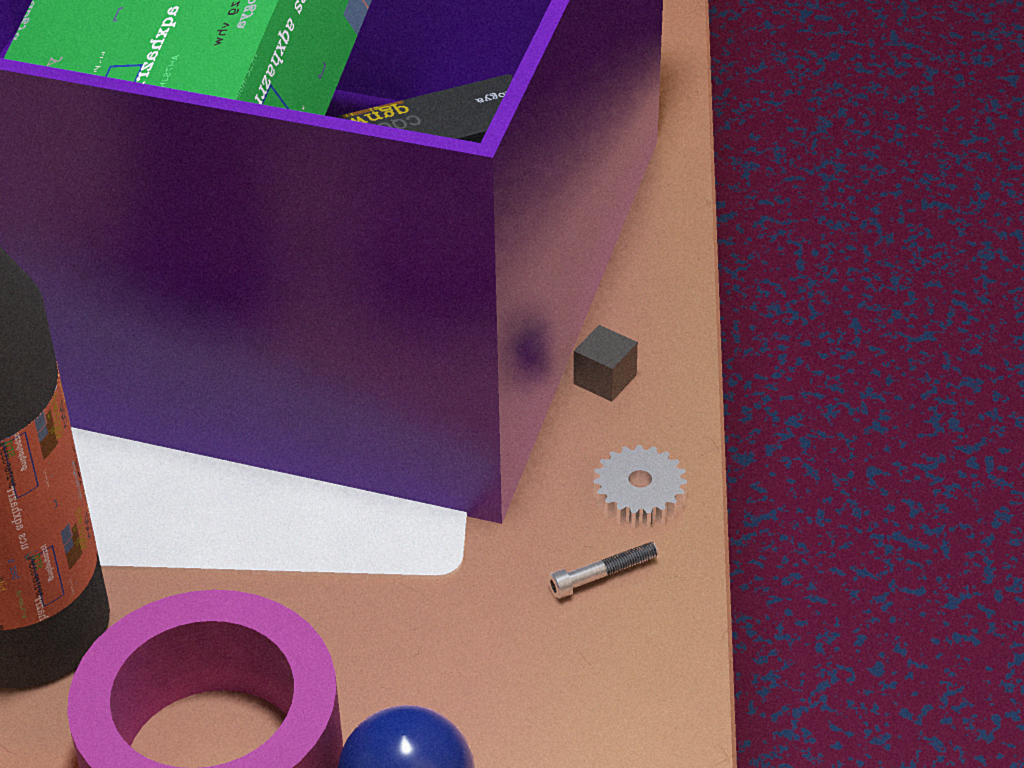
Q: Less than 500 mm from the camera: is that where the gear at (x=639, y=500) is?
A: No
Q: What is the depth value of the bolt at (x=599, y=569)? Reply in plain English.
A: In camera coordinates, the bolt at (x=599, y=569) has a depth of 1018 mm.
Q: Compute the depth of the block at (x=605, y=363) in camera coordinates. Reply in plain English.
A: The camera is separated from the block at (x=605, y=363) by 1094 mm.
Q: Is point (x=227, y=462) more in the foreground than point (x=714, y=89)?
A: Yes
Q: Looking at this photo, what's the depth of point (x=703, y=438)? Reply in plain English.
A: In this image, the depth of point (x=703, y=438) is roughly 1089 mm.
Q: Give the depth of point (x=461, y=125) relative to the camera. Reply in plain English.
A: Relative to the camera, point (x=461, y=125) sits at a depth of 1108 mm.
